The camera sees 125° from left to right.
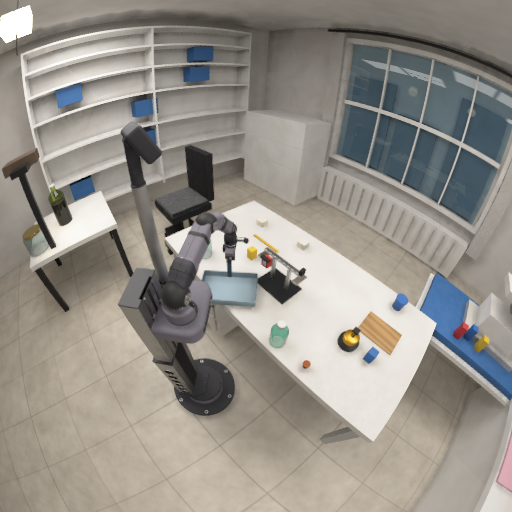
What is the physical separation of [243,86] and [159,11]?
188.7 centimetres

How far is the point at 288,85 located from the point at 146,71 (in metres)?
2.460

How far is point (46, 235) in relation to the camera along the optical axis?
1.538 m

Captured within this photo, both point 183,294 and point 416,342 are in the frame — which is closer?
point 183,294

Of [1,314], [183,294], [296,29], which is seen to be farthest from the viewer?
[296,29]

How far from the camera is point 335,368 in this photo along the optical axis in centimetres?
105.3

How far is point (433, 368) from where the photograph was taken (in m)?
1.678

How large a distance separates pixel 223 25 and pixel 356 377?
185.53 inches

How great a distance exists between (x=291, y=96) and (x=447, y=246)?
3.526 m

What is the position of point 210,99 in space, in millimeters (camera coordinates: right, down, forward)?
(-732, -2518, 3145)

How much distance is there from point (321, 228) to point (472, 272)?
2481mm

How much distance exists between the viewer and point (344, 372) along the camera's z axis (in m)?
1.034

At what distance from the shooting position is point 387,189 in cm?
307.4

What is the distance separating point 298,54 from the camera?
291.5 centimetres

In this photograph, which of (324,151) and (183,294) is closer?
(183,294)

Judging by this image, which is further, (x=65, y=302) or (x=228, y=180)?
(x=228, y=180)

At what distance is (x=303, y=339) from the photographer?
1.181 metres

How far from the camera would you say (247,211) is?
2079 millimetres

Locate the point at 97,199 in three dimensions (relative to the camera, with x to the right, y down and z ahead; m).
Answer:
(-1.898, -0.677, 2.309)

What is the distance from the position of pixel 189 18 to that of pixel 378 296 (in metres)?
4.231

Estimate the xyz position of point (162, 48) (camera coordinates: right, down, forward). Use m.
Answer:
(-1.253, -2.781, 2.088)

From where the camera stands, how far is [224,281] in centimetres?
144.9

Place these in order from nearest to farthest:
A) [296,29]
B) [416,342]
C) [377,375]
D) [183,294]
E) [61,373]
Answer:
[183,294], [377,375], [416,342], [61,373], [296,29]
